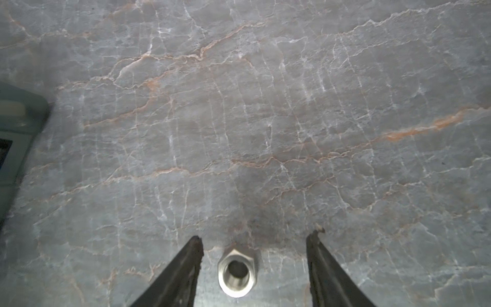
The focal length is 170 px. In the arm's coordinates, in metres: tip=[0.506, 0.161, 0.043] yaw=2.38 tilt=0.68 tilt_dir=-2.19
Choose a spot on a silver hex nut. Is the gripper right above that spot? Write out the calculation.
Silver hex nut: pixel (236, 272)
Where the gripper would land: (255, 233)
Gap right in the picture ≈ -0.013 m
Gap up in the picture ≈ -0.024 m
Picture right, in the arm's axes = (cos(yaw), sin(yaw)) = (cos(2.38), sin(2.38)) = (-0.724, 0.690)
Picture up, in the arm's axes = (-sin(yaw), cos(yaw)) = (-0.690, -0.724)
Move = gap right · picture right + gap up · picture up = -0.013 · (-0.724, 0.690) + (-0.024) · (-0.690, -0.724) = (0.026, 0.008) m
Goal = tip + move = (0.506, 0.161) + (0.026, 0.008) = (0.532, 0.169) m
Length of the move = √(0.026² + 0.008²) = 0.027 m
Lined up (within 0.02 m)? 0.027 ≥ 0.02, so no
